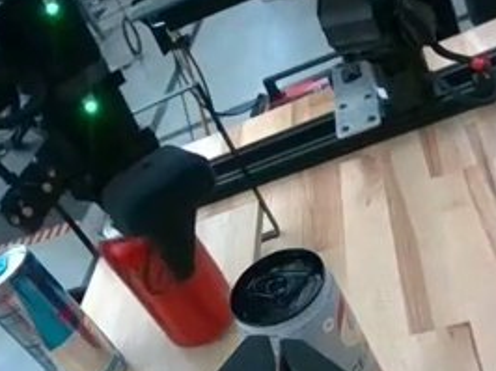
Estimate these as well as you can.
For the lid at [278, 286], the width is 2.1 in.
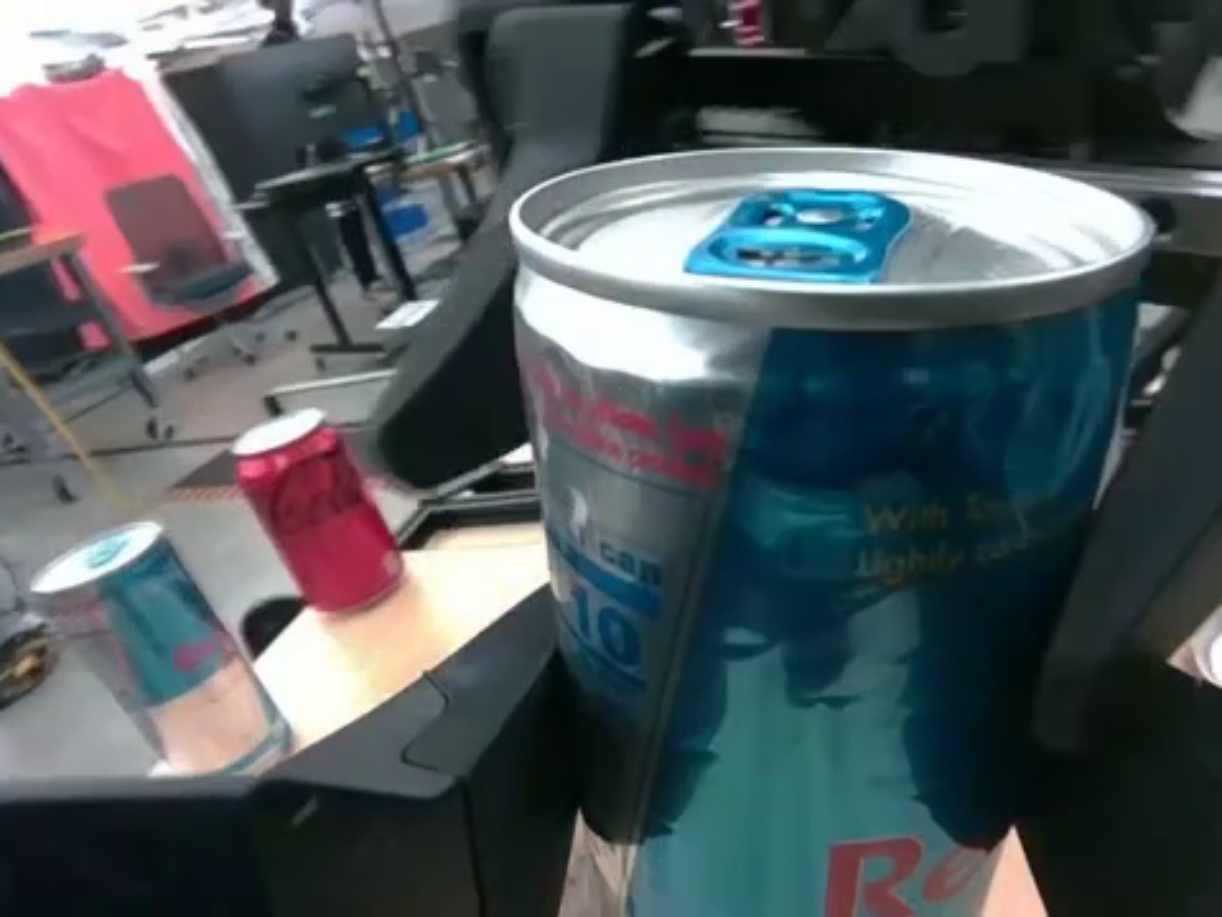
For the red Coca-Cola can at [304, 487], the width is 2.4 in.
